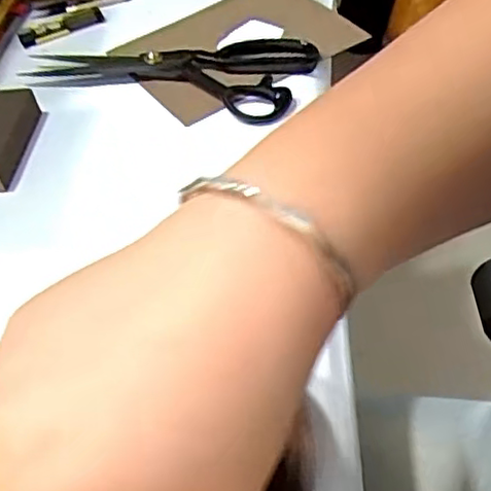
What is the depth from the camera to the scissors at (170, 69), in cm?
57.7
